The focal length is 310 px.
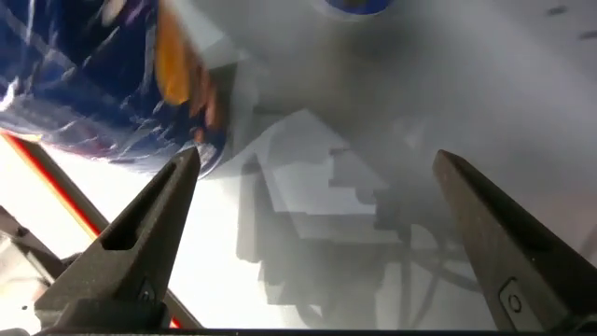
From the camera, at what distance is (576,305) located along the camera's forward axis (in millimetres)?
62

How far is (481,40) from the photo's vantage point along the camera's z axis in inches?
8.60

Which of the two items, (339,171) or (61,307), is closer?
(61,307)

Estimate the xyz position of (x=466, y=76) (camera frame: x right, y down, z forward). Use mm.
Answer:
(119, -65, 214)

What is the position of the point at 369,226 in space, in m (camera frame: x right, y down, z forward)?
(0.044, 0.036, 0.185)

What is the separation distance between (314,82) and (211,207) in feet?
0.352

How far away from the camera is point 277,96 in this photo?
0.205m

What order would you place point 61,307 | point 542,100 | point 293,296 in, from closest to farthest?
1. point 61,307
2. point 293,296
3. point 542,100

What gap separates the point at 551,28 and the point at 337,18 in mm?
149

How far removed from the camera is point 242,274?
180mm

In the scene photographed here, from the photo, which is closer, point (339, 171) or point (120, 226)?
point (120, 226)

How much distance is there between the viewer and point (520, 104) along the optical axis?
8.23 inches

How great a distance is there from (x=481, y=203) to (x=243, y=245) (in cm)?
13.3

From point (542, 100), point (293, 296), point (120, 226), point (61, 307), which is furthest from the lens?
point (542, 100)

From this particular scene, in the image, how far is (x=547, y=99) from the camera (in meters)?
0.208

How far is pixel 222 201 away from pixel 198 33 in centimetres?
12.3

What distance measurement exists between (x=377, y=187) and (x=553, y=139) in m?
0.127

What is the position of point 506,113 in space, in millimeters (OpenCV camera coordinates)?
(143, -37, 208)

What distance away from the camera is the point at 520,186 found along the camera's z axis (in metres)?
0.196

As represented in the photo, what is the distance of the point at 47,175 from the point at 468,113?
279 millimetres

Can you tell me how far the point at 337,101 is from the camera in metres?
0.205

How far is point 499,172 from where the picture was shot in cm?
19.8

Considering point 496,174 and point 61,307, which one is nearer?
point 61,307
